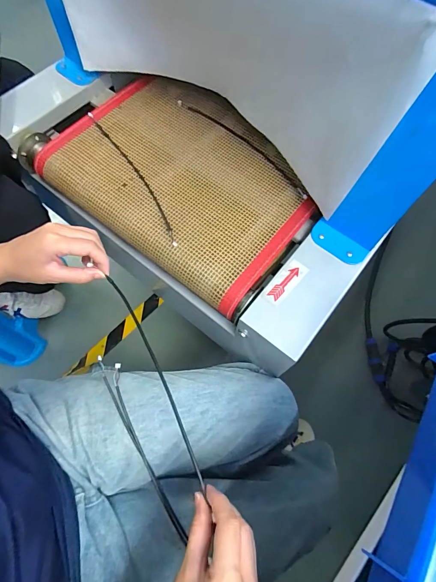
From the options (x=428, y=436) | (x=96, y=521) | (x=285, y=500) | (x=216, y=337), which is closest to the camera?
(x=428, y=436)

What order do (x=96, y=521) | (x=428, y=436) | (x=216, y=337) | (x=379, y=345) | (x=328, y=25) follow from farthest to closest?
(x=379, y=345) → (x=216, y=337) → (x=96, y=521) → (x=328, y=25) → (x=428, y=436)

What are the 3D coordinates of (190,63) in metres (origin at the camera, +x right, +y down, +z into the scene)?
(-0.040, -0.327, 0.481)

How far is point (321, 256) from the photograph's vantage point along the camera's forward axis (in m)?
0.448

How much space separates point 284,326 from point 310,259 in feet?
0.336

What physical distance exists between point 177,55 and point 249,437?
1.768 ft

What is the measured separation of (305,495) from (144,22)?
2.193ft

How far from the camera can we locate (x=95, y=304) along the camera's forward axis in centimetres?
102.7

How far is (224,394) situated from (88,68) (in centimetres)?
56.8

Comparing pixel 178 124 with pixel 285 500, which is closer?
pixel 285 500

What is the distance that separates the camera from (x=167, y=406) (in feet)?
1.415

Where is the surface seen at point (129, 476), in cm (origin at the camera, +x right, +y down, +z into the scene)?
(-11.2, 23.4, 42.1)

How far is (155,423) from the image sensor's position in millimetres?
425

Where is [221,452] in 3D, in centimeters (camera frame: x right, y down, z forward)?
(0.4, 21.2, 43.9)

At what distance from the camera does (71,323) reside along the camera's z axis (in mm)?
1006

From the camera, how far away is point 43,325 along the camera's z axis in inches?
39.27

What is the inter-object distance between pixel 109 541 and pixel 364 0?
574 millimetres

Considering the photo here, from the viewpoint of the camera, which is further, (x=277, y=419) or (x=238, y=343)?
(x=238, y=343)

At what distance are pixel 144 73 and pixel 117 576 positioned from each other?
682 mm

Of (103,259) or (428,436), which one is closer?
(428,436)

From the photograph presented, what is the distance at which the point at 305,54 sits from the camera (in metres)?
0.366

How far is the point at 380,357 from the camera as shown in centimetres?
97.9

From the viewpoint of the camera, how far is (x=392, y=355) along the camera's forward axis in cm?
101.9
